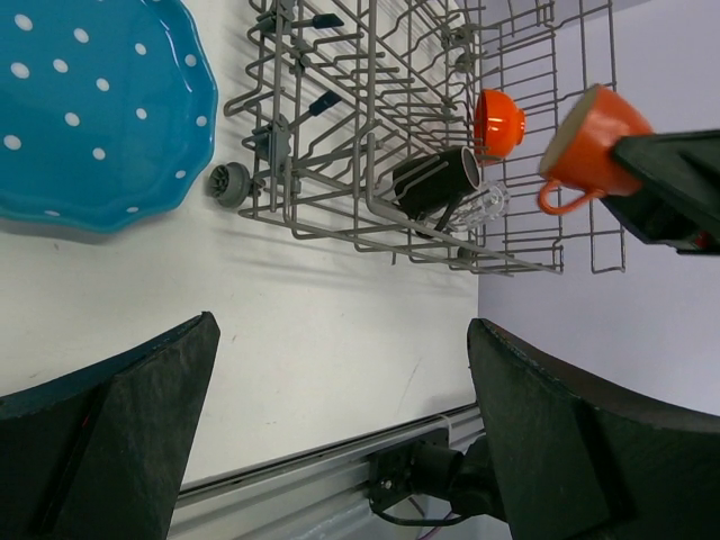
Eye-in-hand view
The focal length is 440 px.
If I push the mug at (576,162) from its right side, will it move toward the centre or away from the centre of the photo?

Toward the centre.

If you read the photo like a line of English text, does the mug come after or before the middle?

After.

